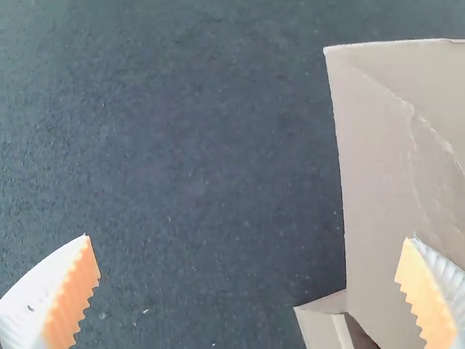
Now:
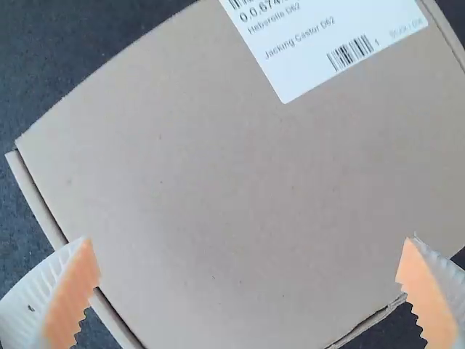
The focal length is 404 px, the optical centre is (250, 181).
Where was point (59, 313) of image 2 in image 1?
on the gripper
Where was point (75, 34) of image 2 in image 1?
[310, 177]
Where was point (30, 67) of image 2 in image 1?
[258, 185]
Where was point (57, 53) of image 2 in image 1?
[290, 186]
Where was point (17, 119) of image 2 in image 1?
[235, 228]
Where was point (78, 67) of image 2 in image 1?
[307, 208]
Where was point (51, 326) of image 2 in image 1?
on the gripper
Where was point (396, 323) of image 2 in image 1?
out of view
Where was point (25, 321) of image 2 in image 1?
on the gripper
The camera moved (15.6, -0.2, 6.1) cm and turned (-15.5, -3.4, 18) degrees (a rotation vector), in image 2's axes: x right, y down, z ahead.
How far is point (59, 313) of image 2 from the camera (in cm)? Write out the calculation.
In image 1: it moves with the camera, so can't triangulate
Depth ≈ 9.3 cm
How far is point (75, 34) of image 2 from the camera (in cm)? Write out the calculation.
In image 1: (310, 177)
Lens distortion: too large to triangulate
Depth ≈ 21.6 cm
